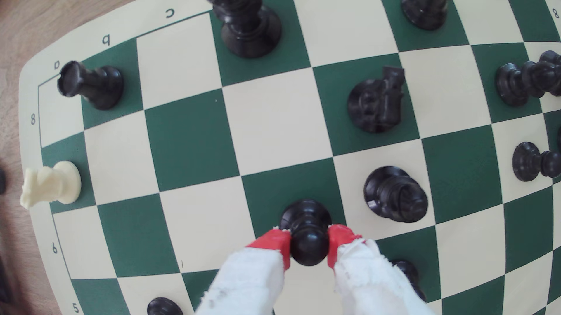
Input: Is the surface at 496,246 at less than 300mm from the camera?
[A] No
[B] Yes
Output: B
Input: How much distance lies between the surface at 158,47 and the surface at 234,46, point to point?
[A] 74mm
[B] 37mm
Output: B
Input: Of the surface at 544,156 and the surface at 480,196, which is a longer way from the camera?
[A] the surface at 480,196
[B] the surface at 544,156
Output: A
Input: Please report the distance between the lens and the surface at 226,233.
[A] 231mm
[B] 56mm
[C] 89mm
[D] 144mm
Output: D
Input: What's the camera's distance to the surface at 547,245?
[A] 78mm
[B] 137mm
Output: B
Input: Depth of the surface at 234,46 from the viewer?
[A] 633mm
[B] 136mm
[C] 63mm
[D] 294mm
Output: B
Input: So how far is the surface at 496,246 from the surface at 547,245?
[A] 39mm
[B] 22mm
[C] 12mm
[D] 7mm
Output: A
